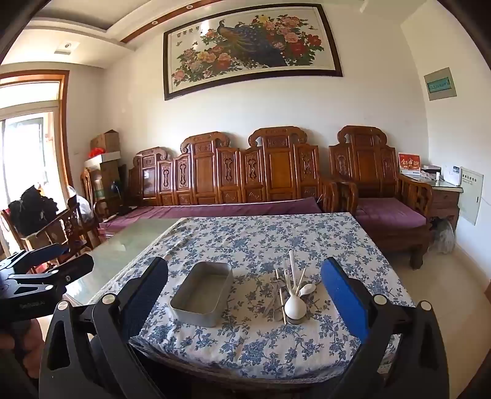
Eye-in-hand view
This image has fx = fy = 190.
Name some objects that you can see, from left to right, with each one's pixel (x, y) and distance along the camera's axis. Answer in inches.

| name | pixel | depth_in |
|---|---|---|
| clear plastic bag | [87, 214] | 59.9 |
| cardboard box | [94, 162] | 64.7 |
| cardboard box | [102, 176] | 66.4 |
| cardboard box | [109, 141] | 70.8 |
| gray metal tray | [201, 299] | 18.8 |
| blue floral tablecloth | [245, 343] | 13.1 |
| wooden sofa | [279, 164] | 62.7 |
| white spoon | [308, 288] | 17.4 |
| purple seat cushion | [309, 205] | 55.1 |
| purple seat cushion | [372, 213] | 41.2 |
| wooden armchair | [392, 208] | 42.9 |

